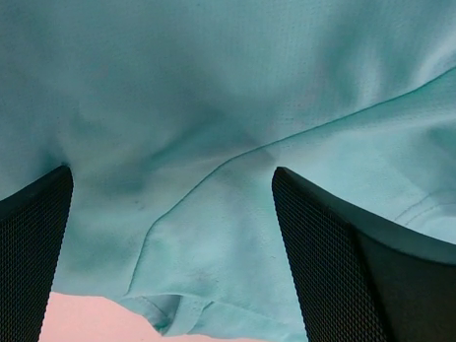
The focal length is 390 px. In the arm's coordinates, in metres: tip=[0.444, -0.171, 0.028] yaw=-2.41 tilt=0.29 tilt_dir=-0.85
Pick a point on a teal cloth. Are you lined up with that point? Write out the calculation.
Teal cloth: at (175, 44)
Spot straight below the gripper: (171, 174)
Gap right in the image ≈ 0.001 m
Gap up in the image ≈ 0.052 m
Image right, in the arm's axes = (cos(yaw), sin(yaw)) = (cos(-2.41), sin(-2.41)) = (-0.744, -0.668)
Image up, in the arm's axes = (-sin(yaw), cos(yaw)) = (0.668, -0.744)
Move = gap right · image right + gap up · image up = 0.001 · (-0.744, -0.668) + 0.052 · (0.668, -0.744) = (0.034, -0.039) m
Target = tip + move = (0.444, -0.171) + (0.034, -0.039) = (0.478, -0.210) m
Distance to move = √(0.034² + (-0.039)²) = 0.052 m
Lined up (within 0.02 m)? 0.052 ≥ 0.02, so no
